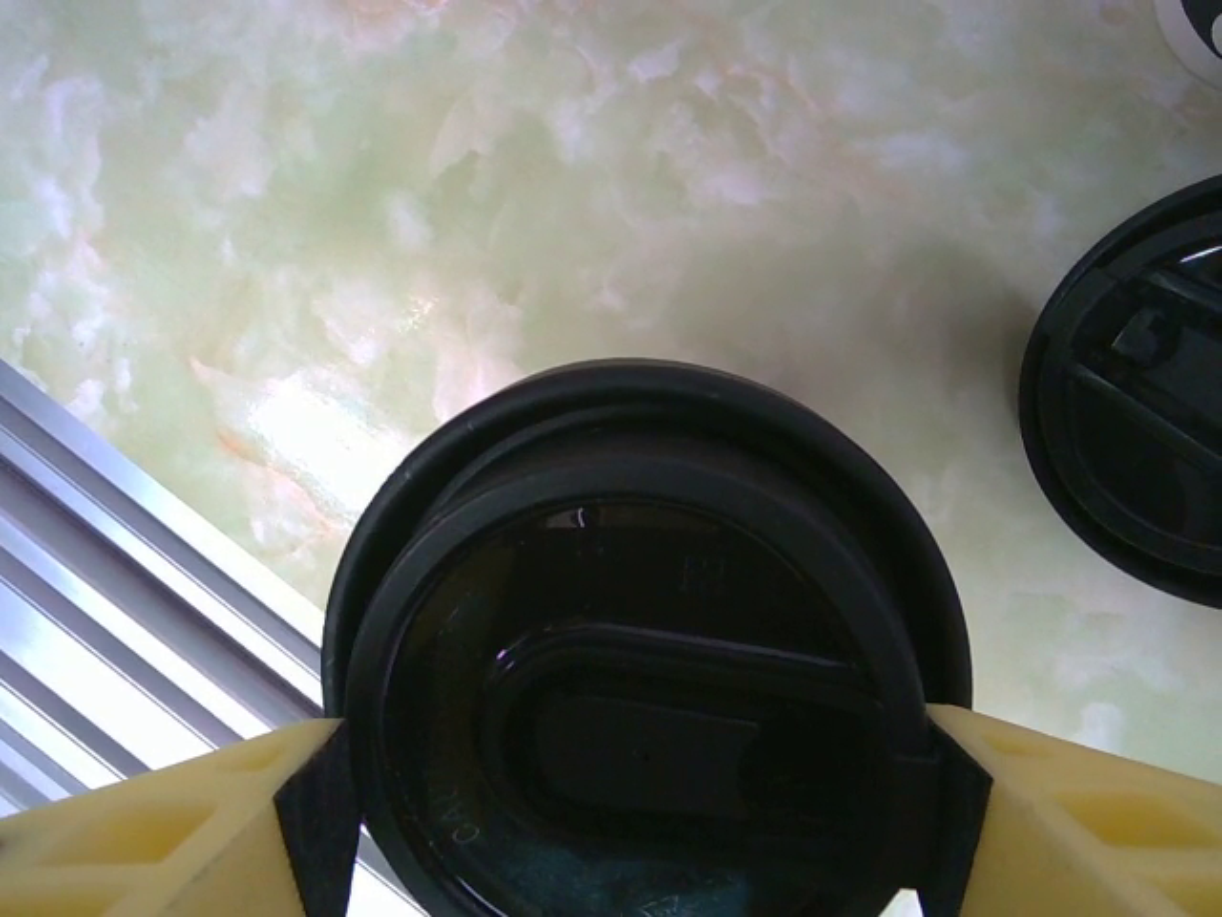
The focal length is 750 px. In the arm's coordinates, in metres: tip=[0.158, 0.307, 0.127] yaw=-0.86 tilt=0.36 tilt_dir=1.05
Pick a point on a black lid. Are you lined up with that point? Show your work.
Black lid: at (1121, 367)
Going straight down, the gripper lands at: (630, 751)
Offset right in the picture ~ 0.094 m
Offset up in the picture ~ 0.047 m
Picture right, in the arm's axes = (cos(yaw), sin(yaw)) = (cos(-0.86), sin(-0.86)) = (0.652, -0.758)
Picture up, in the arm's axes = (-sin(yaw), cos(yaw)) = (0.758, 0.652)
Move = offset right * picture right + offset up * picture up = 0.094 * (0.652, -0.758) + 0.047 * (0.758, 0.652) = (0.097, -0.041) m
New position = tip + move = (0.158, 0.307) + (0.097, -0.041) = (0.255, 0.266) m
Distance to move = sqrt(0.097**2 + (-0.041)**2) = 0.105 m
Lined up (within 0.02 m)? 0.105 >= 0.02, so no
